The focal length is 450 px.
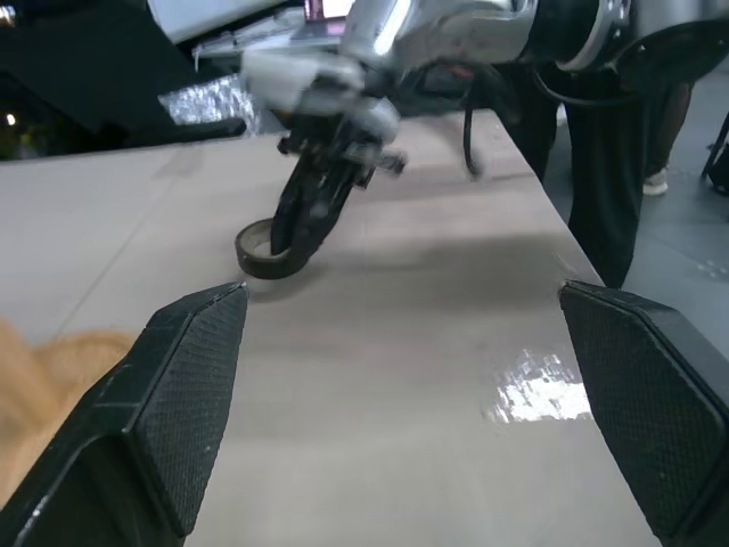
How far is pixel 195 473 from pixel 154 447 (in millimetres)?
14

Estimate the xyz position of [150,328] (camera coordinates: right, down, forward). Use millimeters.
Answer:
(-35, 9, 73)

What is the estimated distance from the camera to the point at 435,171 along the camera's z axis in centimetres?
45.1

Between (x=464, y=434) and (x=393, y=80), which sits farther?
(x=393, y=80)

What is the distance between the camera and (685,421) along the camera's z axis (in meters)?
0.063

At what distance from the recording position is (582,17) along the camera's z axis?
28.0 cm

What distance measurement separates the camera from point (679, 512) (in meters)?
0.064

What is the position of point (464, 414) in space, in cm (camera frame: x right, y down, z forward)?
(5.1, 7.2, 23.1)

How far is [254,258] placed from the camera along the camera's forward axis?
0.325m

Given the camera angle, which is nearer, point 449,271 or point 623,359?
point 623,359

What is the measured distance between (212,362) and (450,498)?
0.516ft

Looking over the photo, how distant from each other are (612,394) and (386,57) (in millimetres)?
266

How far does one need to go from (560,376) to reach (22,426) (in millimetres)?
297

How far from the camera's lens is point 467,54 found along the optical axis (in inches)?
11.65

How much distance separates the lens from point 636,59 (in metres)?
0.285

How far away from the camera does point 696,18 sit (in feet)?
0.859

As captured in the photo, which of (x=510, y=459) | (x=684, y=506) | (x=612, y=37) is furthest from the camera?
(x=612, y=37)

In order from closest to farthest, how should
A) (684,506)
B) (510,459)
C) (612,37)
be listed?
1. (684,506)
2. (510,459)
3. (612,37)

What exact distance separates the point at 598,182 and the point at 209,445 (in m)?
1.139

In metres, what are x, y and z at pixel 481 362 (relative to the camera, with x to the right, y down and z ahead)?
(0.067, 0.050, 0.256)

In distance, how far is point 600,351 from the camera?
85 mm

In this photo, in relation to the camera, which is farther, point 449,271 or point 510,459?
point 449,271

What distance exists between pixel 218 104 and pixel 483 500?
1030 mm
